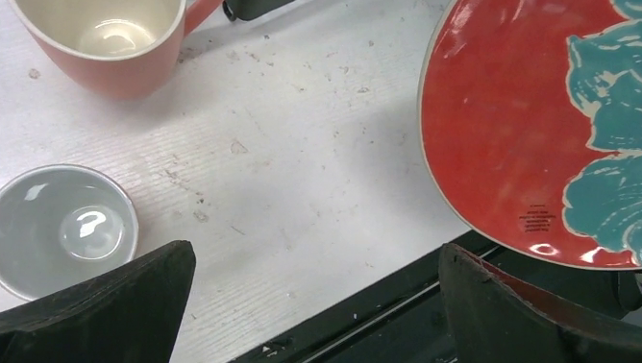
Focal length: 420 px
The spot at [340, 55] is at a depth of 36.6 cm.
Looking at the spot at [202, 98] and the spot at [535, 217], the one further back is the spot at [202, 98].
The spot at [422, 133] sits 23.4 cm from the camera.
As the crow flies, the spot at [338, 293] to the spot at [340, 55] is 20.3 cm.
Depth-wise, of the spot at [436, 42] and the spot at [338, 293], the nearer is the spot at [436, 42].
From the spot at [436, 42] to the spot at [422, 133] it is 5.1 cm.
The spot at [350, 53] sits 36.9 cm from the camera.
